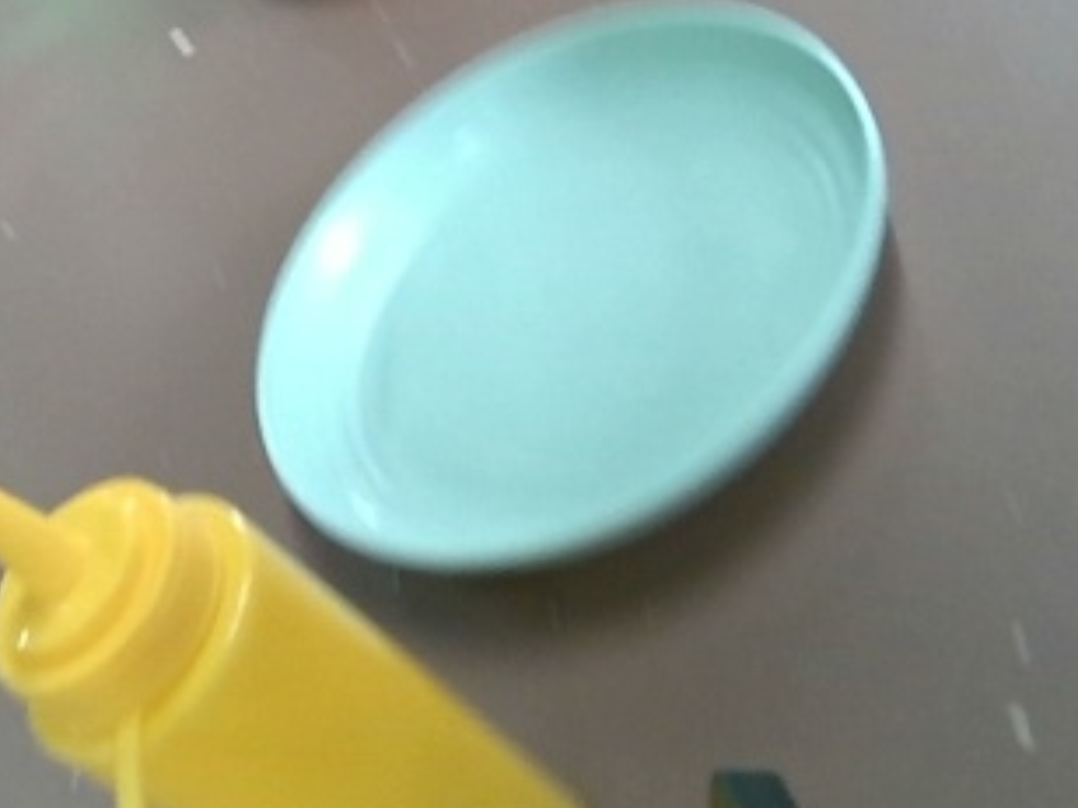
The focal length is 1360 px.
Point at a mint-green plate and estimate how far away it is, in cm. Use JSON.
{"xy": [596, 264], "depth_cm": 41.0}
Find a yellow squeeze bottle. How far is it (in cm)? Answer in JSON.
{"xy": [176, 659], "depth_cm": 20.5}
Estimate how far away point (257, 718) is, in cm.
21.3
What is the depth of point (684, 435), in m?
0.348
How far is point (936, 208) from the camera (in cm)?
36.1
